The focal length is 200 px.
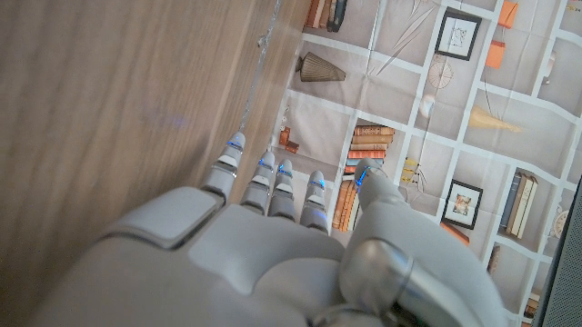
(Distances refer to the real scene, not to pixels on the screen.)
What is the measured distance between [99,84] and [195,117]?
8.1 cm

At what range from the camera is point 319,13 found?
1.800 feet

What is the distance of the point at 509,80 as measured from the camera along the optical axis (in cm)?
54.5

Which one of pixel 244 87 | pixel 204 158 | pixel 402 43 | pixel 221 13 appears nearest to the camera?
pixel 221 13

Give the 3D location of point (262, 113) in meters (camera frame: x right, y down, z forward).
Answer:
(-0.062, -0.101, 0.384)

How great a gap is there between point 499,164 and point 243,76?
70.8 centimetres

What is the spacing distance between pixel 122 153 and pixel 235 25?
14.5 cm

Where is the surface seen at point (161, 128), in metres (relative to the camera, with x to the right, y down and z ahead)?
(-0.087, -0.025, 0.132)

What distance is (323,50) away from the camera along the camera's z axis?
21.61 inches

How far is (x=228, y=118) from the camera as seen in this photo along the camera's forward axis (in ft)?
0.77

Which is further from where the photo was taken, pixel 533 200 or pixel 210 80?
pixel 533 200

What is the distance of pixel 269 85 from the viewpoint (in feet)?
1.23

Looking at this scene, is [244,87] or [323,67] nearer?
[244,87]

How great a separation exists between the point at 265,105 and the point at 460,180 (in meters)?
0.56

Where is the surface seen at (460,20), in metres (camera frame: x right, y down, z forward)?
(0.441, -0.370, 0.538)

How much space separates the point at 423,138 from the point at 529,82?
0.31 meters

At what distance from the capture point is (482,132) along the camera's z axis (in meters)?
0.55

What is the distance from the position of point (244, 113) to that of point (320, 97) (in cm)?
32.4

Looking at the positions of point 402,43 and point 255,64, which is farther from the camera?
point 402,43

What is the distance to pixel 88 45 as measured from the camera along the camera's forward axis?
7.9 cm

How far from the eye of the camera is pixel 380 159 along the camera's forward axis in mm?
556

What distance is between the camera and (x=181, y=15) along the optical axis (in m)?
0.12

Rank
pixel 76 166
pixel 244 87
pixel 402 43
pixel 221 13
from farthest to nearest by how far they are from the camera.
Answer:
pixel 402 43 → pixel 244 87 → pixel 221 13 → pixel 76 166
